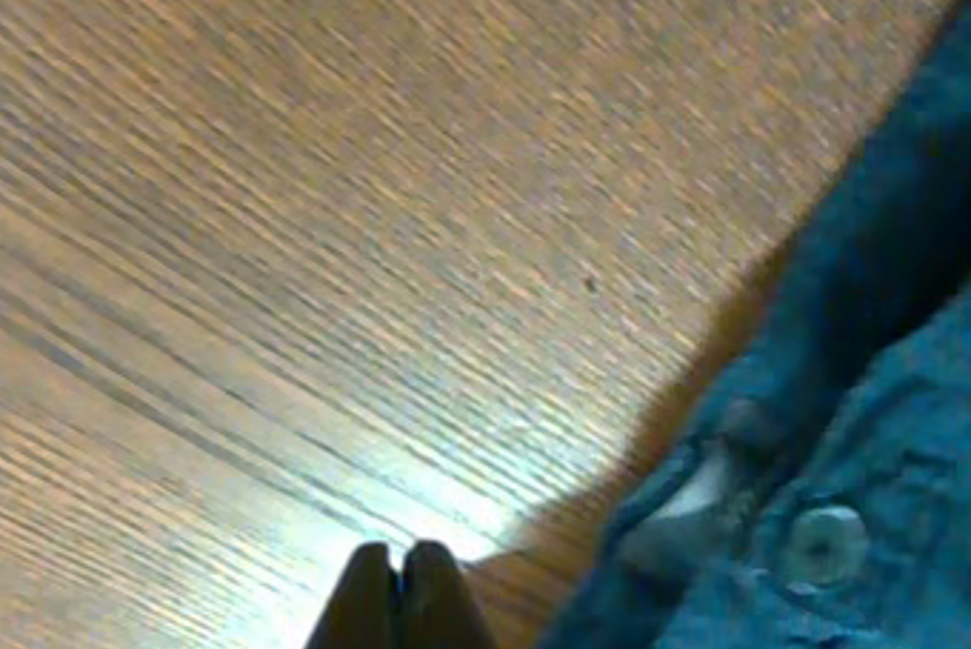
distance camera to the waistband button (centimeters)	18.6
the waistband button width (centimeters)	1.8
